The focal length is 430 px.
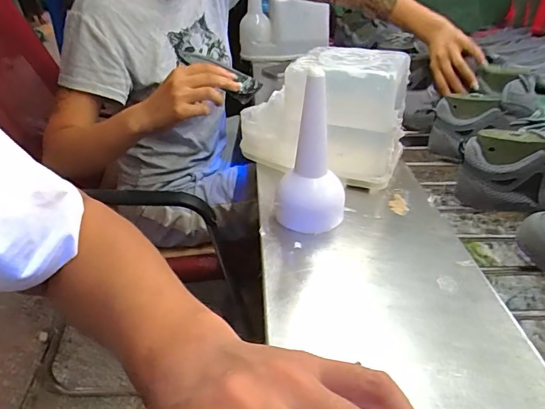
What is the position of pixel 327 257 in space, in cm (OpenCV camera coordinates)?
(6.3, 6.1, 49.1)

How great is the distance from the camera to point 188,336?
0.24 meters

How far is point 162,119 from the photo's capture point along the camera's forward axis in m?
0.63

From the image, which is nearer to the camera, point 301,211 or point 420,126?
point 301,211

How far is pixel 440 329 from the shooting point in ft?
1.31

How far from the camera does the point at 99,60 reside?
720 mm

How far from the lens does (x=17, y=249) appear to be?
283mm

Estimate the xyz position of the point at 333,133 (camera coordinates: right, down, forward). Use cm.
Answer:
(8.7, -10.1, 61.3)

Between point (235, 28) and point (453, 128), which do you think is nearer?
point (453, 128)

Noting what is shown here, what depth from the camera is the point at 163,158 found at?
93.5 centimetres

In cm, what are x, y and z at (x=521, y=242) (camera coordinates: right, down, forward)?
(29.0, 4.4, 50.4)

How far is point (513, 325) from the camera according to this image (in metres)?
0.41

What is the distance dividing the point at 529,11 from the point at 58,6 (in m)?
1.65

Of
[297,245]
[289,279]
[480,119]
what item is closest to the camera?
[289,279]

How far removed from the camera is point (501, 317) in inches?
16.24

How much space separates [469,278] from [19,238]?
0.42 metres

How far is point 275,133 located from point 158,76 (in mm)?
286

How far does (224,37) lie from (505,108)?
1.830ft

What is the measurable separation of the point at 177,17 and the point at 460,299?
26.42 inches

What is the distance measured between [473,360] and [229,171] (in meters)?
0.69

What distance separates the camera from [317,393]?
7.21 inches

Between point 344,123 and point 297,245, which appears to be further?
point 344,123

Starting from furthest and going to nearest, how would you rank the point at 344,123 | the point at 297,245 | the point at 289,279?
the point at 344,123, the point at 297,245, the point at 289,279
